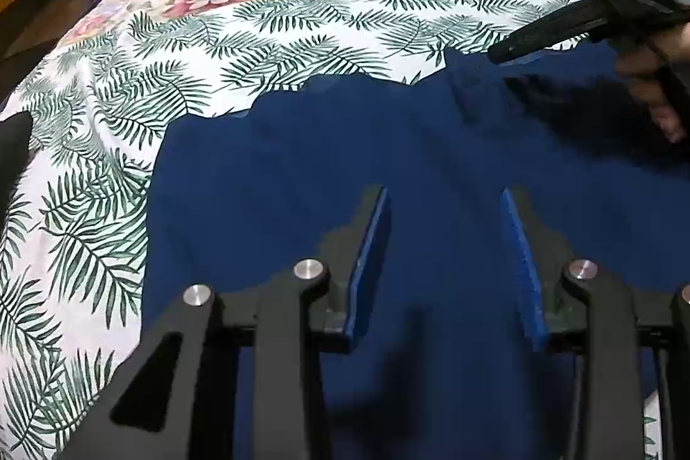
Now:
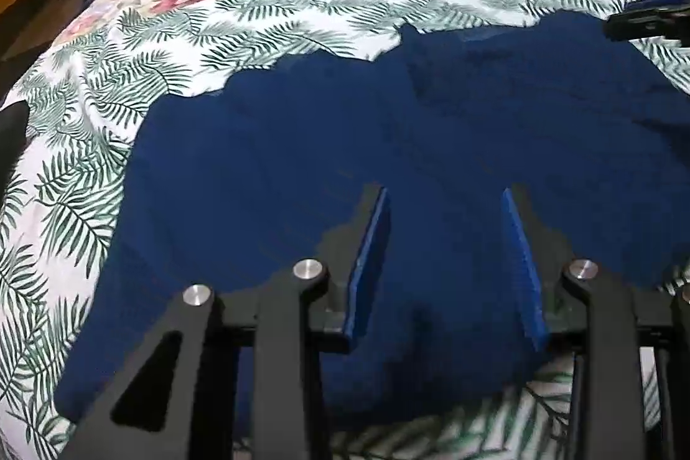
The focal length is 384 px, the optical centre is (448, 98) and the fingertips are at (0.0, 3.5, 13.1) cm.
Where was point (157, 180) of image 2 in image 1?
[177, 203]
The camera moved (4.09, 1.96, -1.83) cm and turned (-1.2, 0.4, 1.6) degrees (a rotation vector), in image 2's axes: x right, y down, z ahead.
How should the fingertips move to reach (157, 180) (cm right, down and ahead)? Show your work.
Match in image 1: (177, 203)
Lens distortion: too large to triangulate
Depth by eye ≈ 20.2 cm
Right of the camera ≈ -19.9 cm
Down from the camera ≈ 5.6 cm
Offset = (right, down, depth) - fingertips = (-19.9, 5.6, 20.2) - (0.0, 3.5, 13.1) = (-19.9, 2.1, 7.1) cm
If I closed now, would that point be between the fingertips? no
